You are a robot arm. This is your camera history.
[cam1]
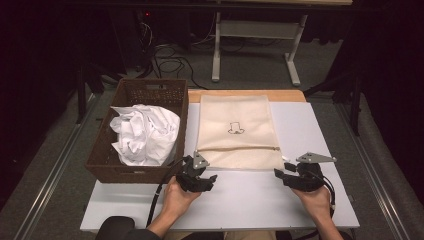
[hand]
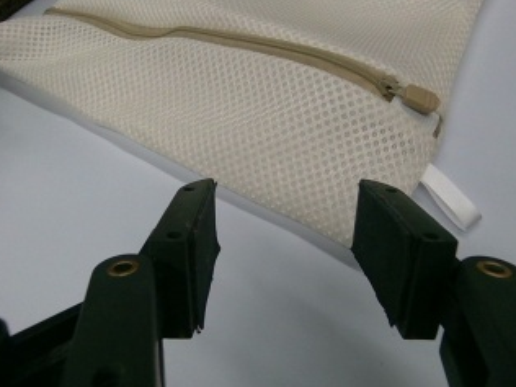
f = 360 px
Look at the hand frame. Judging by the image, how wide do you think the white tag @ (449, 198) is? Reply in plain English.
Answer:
Best guess: 1.3 centimeters.
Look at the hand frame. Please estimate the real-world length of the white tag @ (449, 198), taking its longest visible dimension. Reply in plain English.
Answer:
Estimated 3.1 centimeters.
